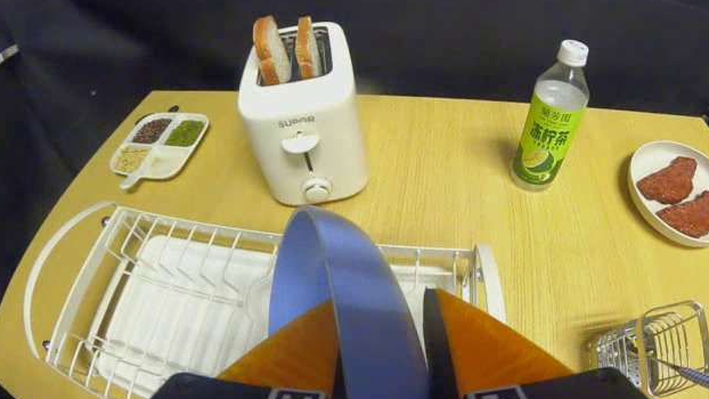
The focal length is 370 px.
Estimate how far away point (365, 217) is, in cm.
41.7
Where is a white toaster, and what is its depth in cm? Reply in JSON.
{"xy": [300, 114], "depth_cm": 32.6}
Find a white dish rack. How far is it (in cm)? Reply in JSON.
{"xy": [163, 314], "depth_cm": 29.2}
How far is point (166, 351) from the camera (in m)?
0.258
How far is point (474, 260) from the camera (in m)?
0.283
